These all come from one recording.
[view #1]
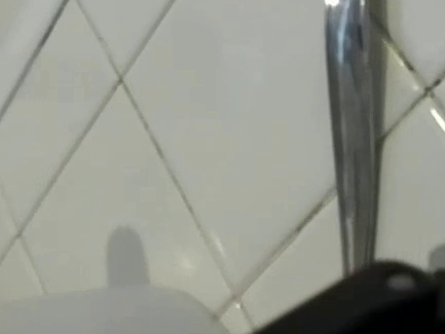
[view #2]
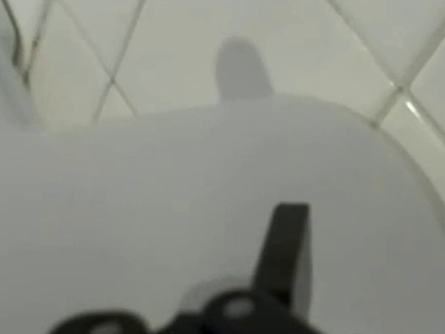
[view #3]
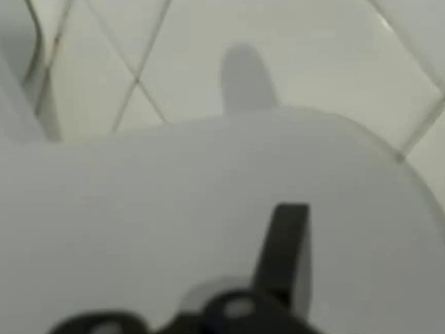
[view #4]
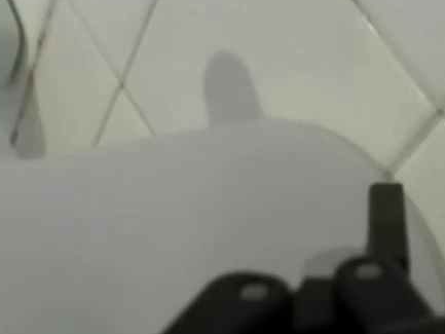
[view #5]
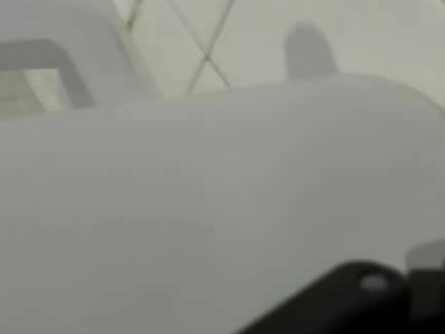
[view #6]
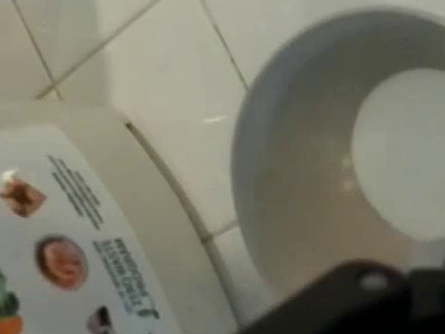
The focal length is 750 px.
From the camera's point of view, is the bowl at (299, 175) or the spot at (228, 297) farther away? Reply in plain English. That would be the spot at (228, 297).
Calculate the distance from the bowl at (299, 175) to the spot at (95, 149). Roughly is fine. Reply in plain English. 100 millimetres or so.
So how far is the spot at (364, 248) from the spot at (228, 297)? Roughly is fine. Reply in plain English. Around 103 millimetres, point to point.
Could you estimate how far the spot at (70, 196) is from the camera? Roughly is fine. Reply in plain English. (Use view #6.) Looks like 327 millimetres.
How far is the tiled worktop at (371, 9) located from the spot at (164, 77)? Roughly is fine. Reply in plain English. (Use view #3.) Estimated: 114 millimetres.
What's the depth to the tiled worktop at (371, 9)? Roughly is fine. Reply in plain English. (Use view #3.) Estimated at 206 millimetres.
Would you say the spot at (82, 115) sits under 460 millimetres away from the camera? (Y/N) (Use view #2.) Y
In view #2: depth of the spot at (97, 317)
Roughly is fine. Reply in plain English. That's 115 millimetres.
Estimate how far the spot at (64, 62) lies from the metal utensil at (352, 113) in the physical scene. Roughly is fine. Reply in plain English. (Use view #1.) About 178 millimetres apart.
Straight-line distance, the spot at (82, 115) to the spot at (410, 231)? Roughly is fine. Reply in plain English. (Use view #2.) Just about 199 millimetres.
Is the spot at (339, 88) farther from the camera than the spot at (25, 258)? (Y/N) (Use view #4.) Y
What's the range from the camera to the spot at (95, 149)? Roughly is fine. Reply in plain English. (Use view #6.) 351 millimetres from the camera.
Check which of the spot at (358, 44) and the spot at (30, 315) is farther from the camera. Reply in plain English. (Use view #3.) The spot at (358, 44), by depth.
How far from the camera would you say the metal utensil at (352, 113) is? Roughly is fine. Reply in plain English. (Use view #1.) Its depth is about 233 millimetres.
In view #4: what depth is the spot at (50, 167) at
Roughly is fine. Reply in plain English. Close to 172 millimetres.
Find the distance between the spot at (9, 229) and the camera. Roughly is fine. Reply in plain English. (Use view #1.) It's roughly 409 millimetres from the lens.
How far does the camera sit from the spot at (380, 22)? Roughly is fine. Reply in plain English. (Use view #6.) About 275 millimetres from the camera.
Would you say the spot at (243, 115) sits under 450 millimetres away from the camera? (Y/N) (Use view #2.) Y
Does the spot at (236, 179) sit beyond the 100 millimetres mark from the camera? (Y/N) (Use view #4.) Y
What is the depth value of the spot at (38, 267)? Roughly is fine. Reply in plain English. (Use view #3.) I'd estimate 151 millimetres.
